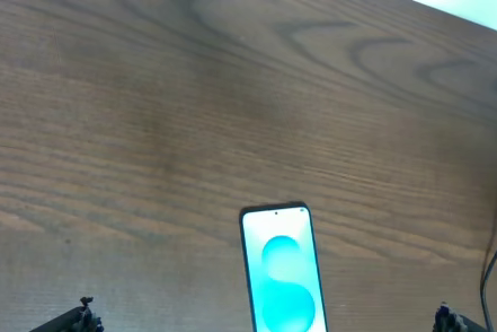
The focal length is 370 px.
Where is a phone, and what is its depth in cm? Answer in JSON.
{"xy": [276, 226], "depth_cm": 36.9}
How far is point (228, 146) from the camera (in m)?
0.374
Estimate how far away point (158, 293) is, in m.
0.330
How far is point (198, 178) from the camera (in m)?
0.359
